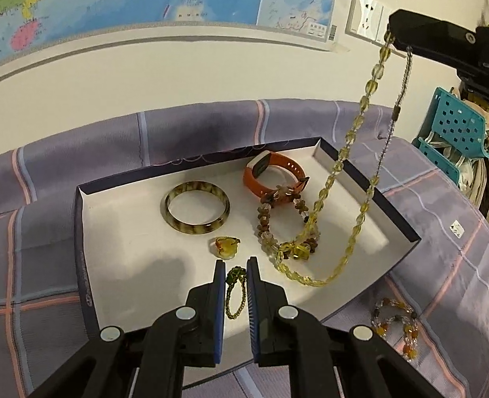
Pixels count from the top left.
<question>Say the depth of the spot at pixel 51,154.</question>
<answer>21.7 cm.</answer>
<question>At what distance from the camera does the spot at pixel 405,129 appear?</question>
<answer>65.2 cm.</answer>
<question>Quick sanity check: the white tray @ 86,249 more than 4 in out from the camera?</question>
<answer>Yep.</answer>
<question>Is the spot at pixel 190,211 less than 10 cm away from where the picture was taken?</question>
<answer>Nope.</answer>
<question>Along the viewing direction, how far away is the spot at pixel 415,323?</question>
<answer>16.9 cm.</answer>
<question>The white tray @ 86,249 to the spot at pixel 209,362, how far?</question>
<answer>16.0 cm.</answer>
